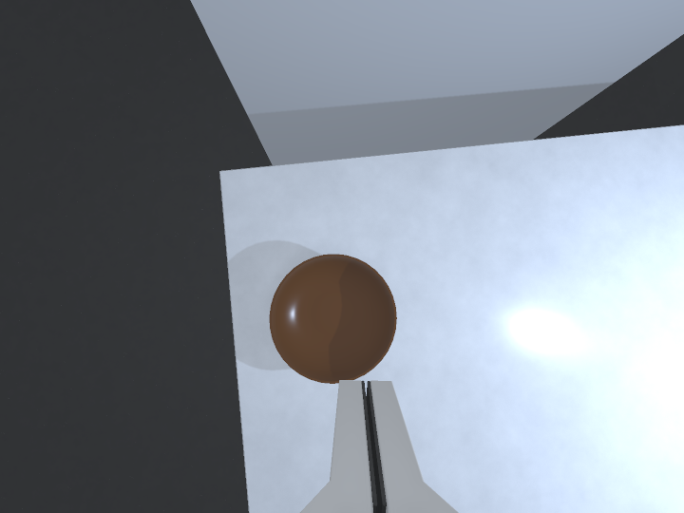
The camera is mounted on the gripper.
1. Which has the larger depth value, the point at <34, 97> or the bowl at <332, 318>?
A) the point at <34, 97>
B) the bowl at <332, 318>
A) the point at <34, 97>
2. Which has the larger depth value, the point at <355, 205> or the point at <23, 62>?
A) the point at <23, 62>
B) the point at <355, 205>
A) the point at <23, 62>
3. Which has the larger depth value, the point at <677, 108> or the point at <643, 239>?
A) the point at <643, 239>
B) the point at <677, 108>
B) the point at <677, 108>
